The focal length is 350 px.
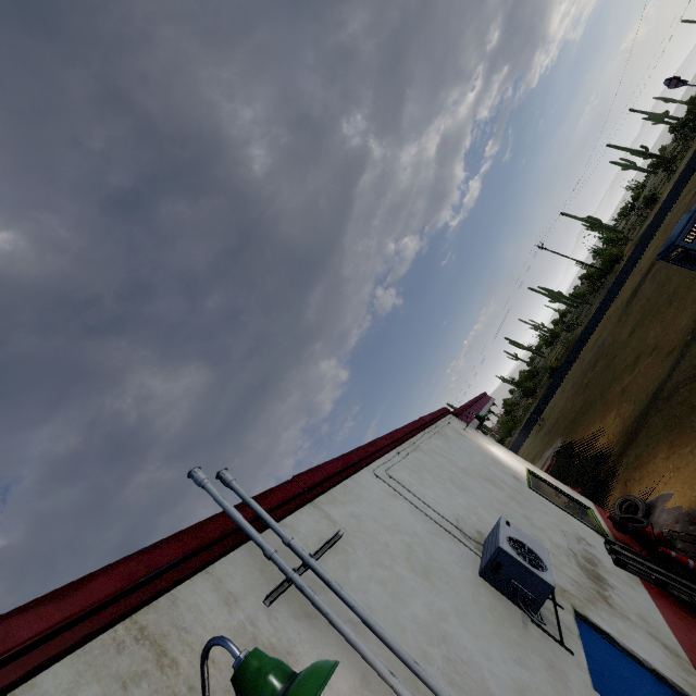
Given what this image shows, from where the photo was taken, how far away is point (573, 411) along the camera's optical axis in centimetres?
2028

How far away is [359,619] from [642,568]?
18.8ft

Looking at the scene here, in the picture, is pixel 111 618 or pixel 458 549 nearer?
pixel 111 618

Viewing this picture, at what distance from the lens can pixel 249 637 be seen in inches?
74.1

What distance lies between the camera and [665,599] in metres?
5.27

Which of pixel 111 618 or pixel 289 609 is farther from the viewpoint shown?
pixel 289 609

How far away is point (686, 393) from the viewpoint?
941 cm

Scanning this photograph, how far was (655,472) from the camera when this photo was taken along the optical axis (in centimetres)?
861

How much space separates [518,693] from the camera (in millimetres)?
2404

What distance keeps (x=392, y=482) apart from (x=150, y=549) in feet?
9.87

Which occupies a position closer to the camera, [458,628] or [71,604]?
[71,604]

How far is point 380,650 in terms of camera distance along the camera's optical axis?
86.1 inches

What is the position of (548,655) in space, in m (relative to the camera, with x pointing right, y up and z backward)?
(1.67, -2.56, -2.90)

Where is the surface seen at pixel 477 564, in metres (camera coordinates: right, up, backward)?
(1.36, -2.26, -3.63)

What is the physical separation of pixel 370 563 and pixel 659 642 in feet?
12.9

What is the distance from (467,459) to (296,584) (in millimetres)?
5487

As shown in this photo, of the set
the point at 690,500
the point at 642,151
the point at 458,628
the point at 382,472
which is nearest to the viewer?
the point at 458,628

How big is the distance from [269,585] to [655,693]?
12.8 ft

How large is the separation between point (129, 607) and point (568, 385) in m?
28.9

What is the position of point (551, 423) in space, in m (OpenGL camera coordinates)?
(13.58, -5.03, -23.17)

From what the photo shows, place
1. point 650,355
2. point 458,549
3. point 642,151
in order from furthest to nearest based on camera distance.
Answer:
1. point 642,151
2. point 650,355
3. point 458,549

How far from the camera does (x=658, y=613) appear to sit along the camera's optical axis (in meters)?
4.70

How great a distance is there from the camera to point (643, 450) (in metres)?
9.81
